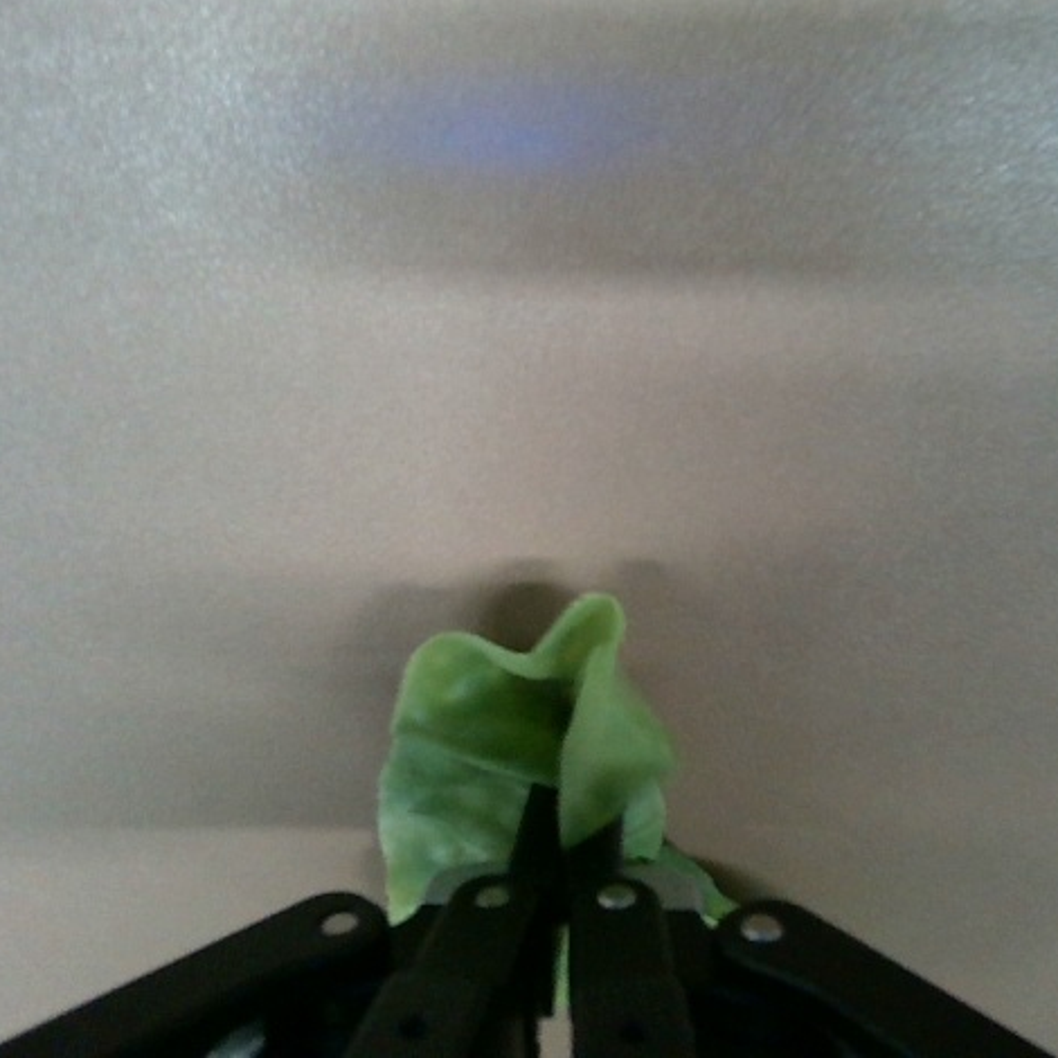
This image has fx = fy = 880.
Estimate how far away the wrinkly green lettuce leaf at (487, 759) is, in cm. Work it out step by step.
Real size ≈ 4.6 cm
Opposite edges: (381, 785), (655, 719)
Apparent size = √((655 − 381)² + (785 − 719)²) = 282 px
Distance = focal length × real size / apparent size = 880 × 4.6 / 282 = 14.4 cm
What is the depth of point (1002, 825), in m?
0.166
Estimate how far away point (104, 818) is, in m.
0.155
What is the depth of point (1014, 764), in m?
0.160
